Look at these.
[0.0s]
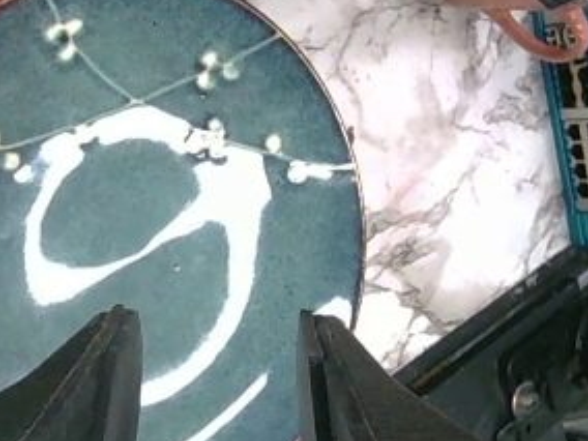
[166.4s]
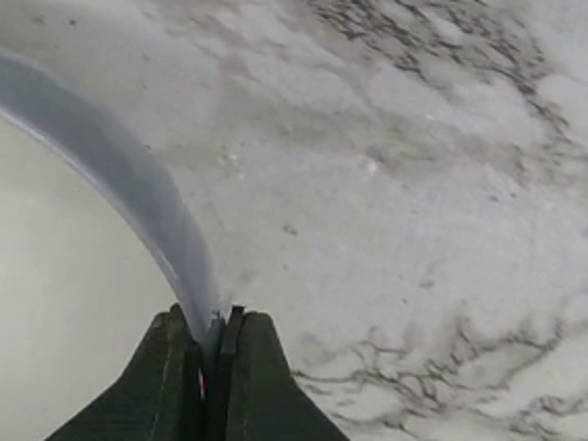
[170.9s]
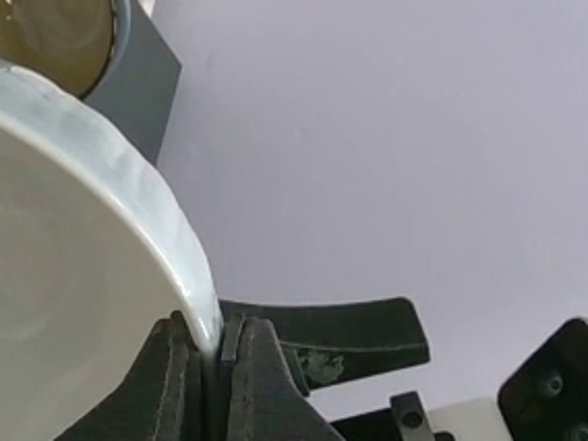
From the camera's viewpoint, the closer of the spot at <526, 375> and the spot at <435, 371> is the spot at <526, 375>.
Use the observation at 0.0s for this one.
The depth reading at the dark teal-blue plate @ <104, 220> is 30 cm.
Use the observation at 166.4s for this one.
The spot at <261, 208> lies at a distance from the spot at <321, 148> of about 2 cm.
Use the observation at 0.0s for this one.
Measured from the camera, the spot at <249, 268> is 34 cm away.
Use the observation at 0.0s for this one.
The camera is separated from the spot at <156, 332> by 32 cm.
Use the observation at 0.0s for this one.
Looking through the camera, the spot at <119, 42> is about 29 cm away.
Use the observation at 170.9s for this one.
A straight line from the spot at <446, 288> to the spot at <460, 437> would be 65 cm long.
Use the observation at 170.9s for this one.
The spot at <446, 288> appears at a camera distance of 90 cm.
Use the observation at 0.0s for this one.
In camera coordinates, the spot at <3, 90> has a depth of 26 cm.
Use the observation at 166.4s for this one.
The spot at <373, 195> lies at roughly 21 cm from the camera.
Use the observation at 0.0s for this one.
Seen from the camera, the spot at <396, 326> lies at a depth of 47 cm.
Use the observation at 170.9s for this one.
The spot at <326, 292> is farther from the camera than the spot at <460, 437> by 65 cm.
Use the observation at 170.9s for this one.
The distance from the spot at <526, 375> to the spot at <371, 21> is 75 cm.
